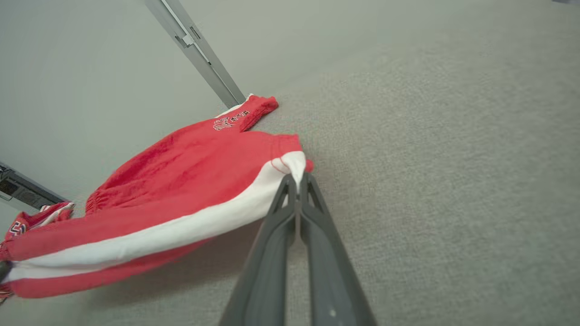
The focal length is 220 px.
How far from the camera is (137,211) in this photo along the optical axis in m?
0.201

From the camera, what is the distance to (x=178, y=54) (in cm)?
63.8

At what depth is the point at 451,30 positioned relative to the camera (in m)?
0.270

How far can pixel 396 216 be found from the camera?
0.148m

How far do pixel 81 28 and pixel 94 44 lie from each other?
4.4cm

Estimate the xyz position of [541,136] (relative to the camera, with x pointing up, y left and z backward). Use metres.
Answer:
(0.017, -0.163, -0.138)

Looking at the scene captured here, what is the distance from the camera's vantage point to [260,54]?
2.104 ft

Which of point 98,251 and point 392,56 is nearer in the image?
point 98,251

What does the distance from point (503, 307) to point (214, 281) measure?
0.182 m

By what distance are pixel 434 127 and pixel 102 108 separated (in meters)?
0.944

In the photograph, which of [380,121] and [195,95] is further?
[195,95]

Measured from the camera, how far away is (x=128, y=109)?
2.438 feet

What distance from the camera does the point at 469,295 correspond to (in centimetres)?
10.8

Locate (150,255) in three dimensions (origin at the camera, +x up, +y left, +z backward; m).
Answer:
(-0.069, 0.104, -0.165)

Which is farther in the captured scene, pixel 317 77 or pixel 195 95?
pixel 195 95

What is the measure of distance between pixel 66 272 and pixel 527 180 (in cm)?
32.4

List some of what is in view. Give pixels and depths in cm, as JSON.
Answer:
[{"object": "garment", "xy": [190, 181], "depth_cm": 25.8}]

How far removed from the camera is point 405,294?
0.395 feet
